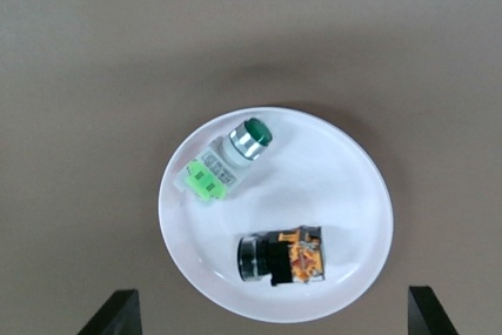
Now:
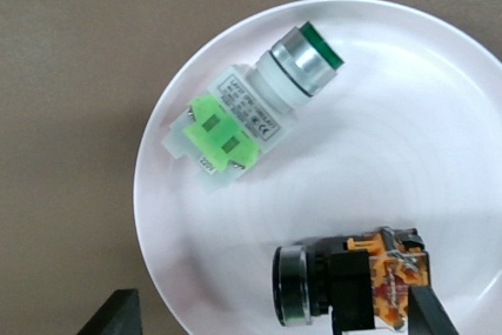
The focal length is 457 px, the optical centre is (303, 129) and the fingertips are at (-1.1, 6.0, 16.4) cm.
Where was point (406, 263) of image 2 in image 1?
[308, 249]
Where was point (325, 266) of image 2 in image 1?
[266, 249]
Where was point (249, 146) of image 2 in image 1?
[220, 188]
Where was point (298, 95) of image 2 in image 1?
[244, 161]
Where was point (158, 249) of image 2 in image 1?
[173, 237]
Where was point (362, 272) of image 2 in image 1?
[284, 254]
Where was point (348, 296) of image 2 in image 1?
[278, 265]
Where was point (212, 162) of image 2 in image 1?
[200, 195]
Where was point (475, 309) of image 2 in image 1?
[355, 271]
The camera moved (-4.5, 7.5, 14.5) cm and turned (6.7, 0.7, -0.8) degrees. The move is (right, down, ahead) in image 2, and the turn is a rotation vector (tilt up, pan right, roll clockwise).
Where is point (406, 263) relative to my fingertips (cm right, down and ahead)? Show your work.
Same point in image 1: (308, 249)
Lens distortion: small
Corrected for the turn = (308, 249) rotated by (-6.7, -0.7, 0.8) degrees = (300, 308)
Parallax in x = 300 - 406 = -106 px
Pixels from centre = 300 - 303 = -3 px
Depth = (focal length × move right - pixels from centre × move ahead) / parallax = (457 × (-4.5) - (-3) × 14.5) / (-106) = (-2056.5 - (-43.5)) / (-106) = -2013 / (-106) = 19.0 cm
Right of the camera = (x - centre x) × depth / focal length = (406 - 303) × 19.0 / 457 = 4.3 cm
Down from the camera = (y - centre y) × depth / focal length = (263 - 129) × 19.0 / 457 = 5.6 cm
Offset = (right, down, depth) - fingertips = (4.3, 5.6, 19.0) - (-1.1, 6.0, 16.4) = (5.4, -0.4, 2.6) cm
If I closed now, would that point be between the fingertips? no
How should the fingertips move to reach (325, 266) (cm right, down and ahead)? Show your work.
Same point in image 1: (266, 249)
Lens distortion: small
Corrected for the turn = (266, 249) rotated by (-6.7, -0.7, 0.8) degrees = (257, 308)
Parallax in x = 257 - 325 = -68 px
Pixels from centre = 257 - 303 = -46 px
Depth = (focal length × move right - pixels from centre × move ahead) / parallax = (457 × (-4.5) - (-46) × 14.5) / (-68) = (-2056.5 - (-667)) / (-68) = -1389.5 / (-68) = 20.4 cm
Right of the camera = (x - centre x) × depth / focal length = (325 - 303) × 20.4 / 457 = 1.0 cm
Down from the camera = (y - centre y) × depth / focal length = (266 - 129) × 20.4 / 457 = 6.1 cm
Offset = (right, down, depth) - fingertips = (1.0, 6.1, 20.4) - (-1.1, 6.0, 16.4) = (2.1, 0.1, 4.0) cm
If I closed now, would that point be between the fingertips? no
